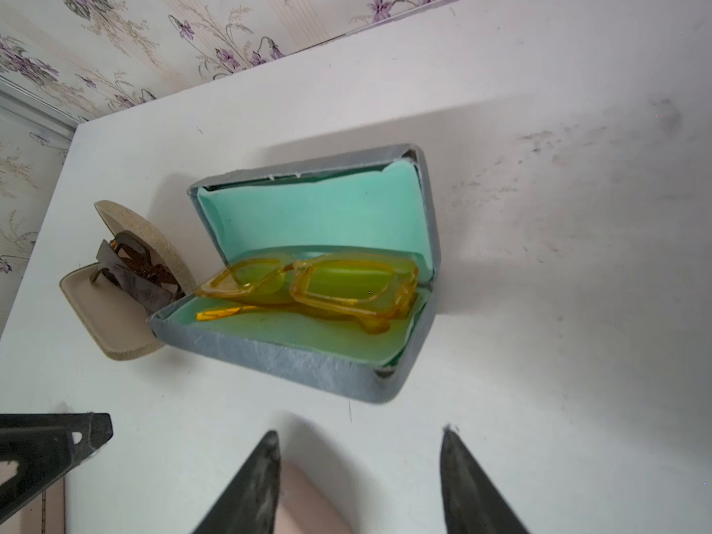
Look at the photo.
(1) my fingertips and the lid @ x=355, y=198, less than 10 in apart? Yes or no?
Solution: Yes.
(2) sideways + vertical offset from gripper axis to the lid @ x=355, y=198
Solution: Right: 0.1 in / up: 1.6 in.
